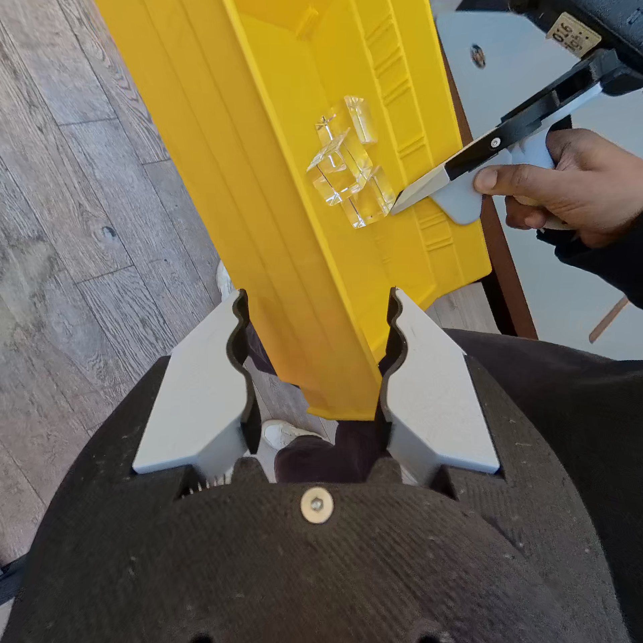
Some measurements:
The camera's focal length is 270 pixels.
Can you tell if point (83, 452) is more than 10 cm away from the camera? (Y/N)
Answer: N
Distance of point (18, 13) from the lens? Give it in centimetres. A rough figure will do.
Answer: 79 cm
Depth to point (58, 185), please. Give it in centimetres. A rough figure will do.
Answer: 82 cm
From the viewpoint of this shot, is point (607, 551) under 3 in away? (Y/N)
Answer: N
